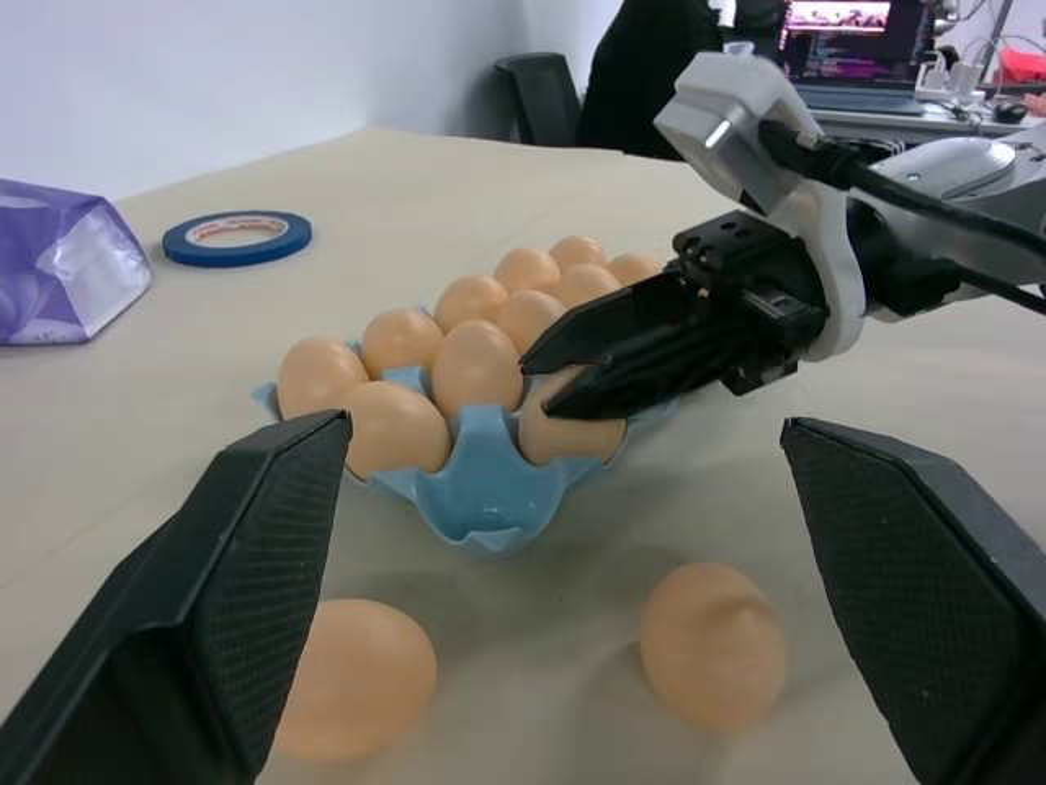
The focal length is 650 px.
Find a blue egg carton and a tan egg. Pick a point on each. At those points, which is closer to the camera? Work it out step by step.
Blue egg carton: at (487, 502), depth ≈ 23.1 cm
Tan egg: at (478, 372), depth ≈ 26.4 cm
Comparison: 23.1 < 26.4
Closer: blue egg carton
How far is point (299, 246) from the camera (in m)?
0.536
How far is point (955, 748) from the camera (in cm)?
6.4
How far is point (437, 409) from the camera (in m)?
0.251
